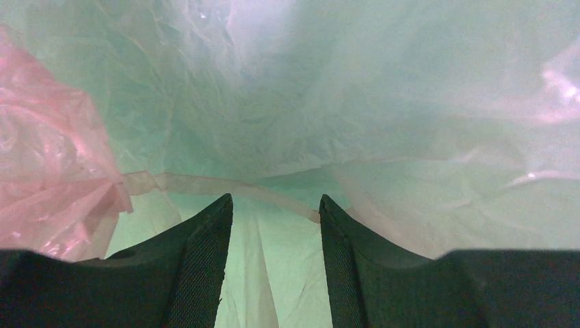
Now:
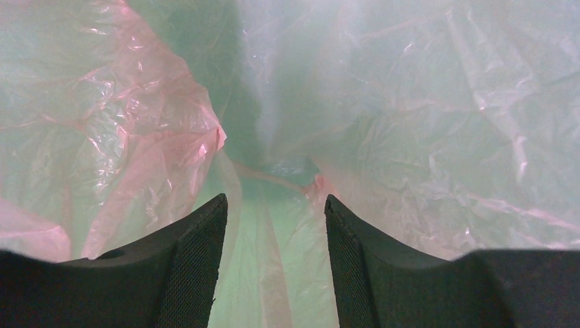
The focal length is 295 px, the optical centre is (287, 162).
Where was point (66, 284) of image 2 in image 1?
on the gripper
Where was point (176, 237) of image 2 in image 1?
on the gripper
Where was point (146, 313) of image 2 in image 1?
on the gripper
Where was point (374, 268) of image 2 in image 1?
on the gripper
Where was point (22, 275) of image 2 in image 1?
on the gripper
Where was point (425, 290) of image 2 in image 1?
on the gripper
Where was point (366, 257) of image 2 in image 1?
on the gripper
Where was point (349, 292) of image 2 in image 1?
on the gripper
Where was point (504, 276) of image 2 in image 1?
on the gripper
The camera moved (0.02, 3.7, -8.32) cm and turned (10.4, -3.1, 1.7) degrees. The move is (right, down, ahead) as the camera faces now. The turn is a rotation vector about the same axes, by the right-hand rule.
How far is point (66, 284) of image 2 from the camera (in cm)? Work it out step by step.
Same point in image 1: it moves with the camera, so can't triangulate
Depth by eye ≈ 4.4 cm
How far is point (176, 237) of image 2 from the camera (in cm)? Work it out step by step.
Same point in image 1: it moves with the camera, so can't triangulate
Depth by eye ≈ 8.9 cm
